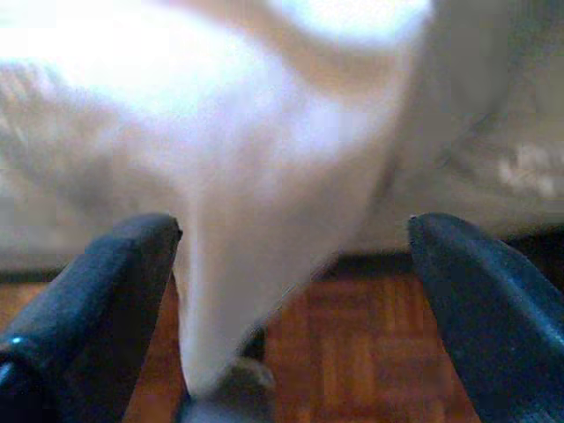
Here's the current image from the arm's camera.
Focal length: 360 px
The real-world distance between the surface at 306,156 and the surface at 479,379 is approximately 3 in.
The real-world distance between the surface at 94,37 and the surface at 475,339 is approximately 6 in.
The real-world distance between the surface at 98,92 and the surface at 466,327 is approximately 5 in.
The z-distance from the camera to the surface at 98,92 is 5 in.
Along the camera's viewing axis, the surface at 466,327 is 3 in out.
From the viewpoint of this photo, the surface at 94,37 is 5 in away.
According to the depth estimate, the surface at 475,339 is 3 in from the camera.
